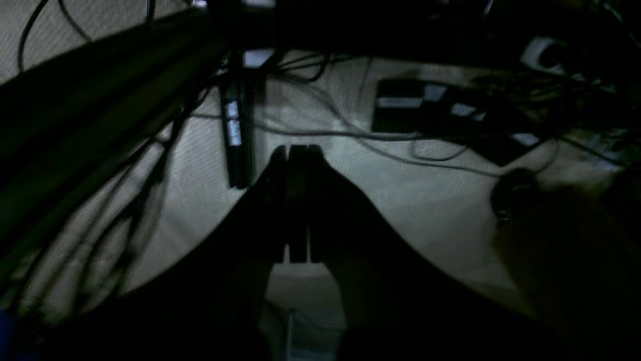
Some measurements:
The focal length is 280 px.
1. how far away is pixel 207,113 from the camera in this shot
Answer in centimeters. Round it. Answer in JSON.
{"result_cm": 64}
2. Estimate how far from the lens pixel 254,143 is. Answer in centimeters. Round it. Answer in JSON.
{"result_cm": 67}
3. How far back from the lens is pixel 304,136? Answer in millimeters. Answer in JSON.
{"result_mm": 674}
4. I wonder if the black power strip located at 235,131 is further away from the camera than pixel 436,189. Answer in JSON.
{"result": false}
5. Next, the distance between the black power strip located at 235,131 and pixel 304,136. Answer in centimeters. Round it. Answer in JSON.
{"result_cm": 16}
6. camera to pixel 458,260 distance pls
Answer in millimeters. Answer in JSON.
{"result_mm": 980}
